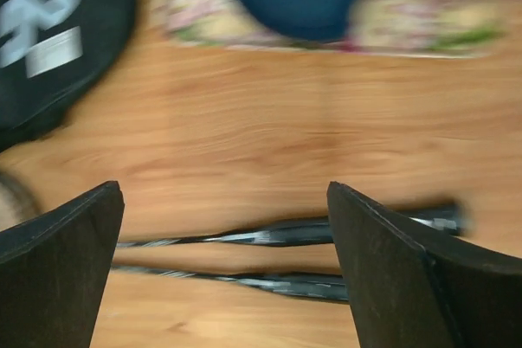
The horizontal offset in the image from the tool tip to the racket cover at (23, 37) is 224 millimetres left.
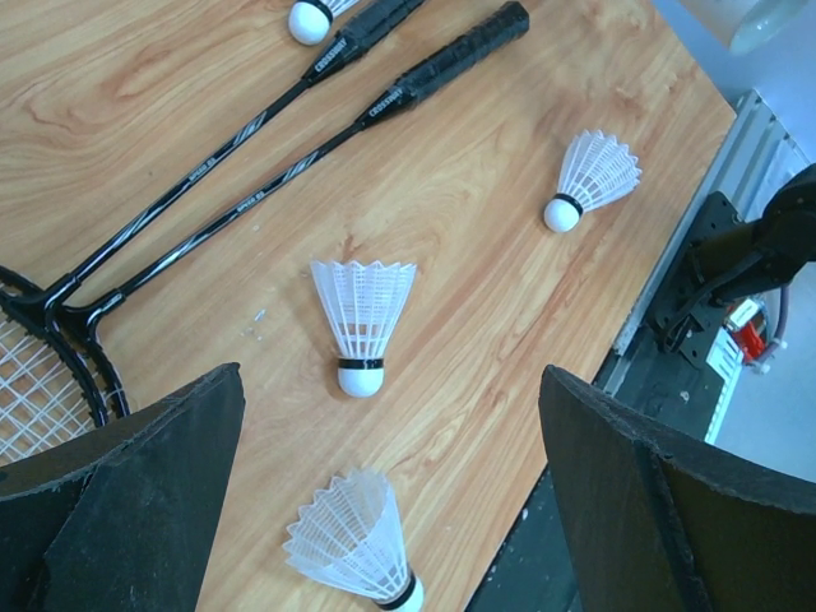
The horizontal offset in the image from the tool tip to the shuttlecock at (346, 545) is 22 millimetres left.
